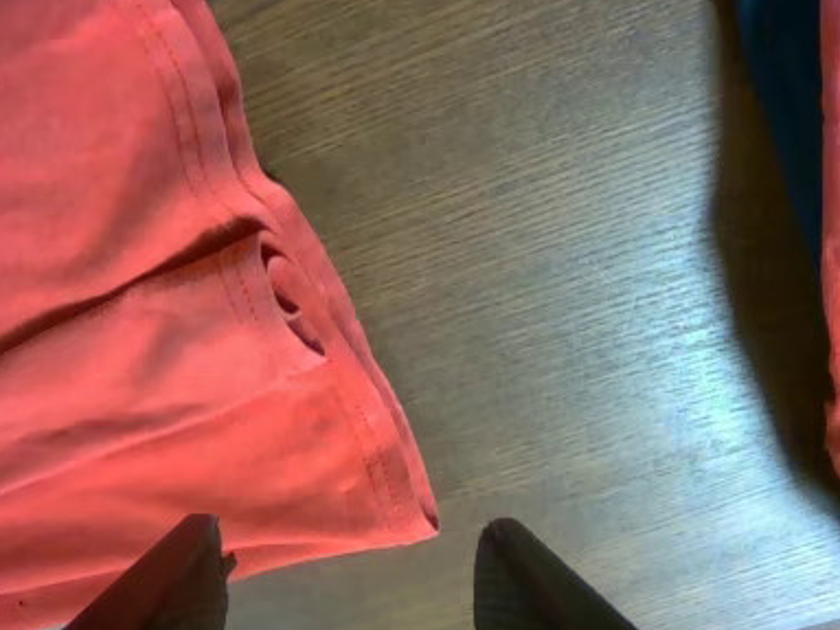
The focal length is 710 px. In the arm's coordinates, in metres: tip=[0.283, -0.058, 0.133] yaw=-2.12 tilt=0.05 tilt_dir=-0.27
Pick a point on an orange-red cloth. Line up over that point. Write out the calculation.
Orange-red cloth: pixel (12, 350)
Going straight down, the gripper lands at: (358, 235)
Offset right in the picture ≈ -0.119 m
Offset up in the picture ≈ -0.043 m
Picture right, in the arm's axes = (cos(yaw), sin(yaw)) = (cos(-2.12), sin(-2.12)) = (-0.522, -0.853)
Picture up, in the arm's axes = (-sin(yaw), cos(yaw)) = (0.853, -0.522)
Move = offset right * picture right + offset up * picture up = -0.119 * (-0.522, -0.853) + (-0.043) * (0.853, -0.522) = (0.025, 0.124) m
New position = tip + move = (0.283, -0.058) + (0.025, 0.124) = (0.308, 0.066) m
Length of the move = sqrt(0.025^2 + 0.124^2) = 0.126 m
Lined up to begin with (within 0.02 m)? 0.126 >= 0.02, so no
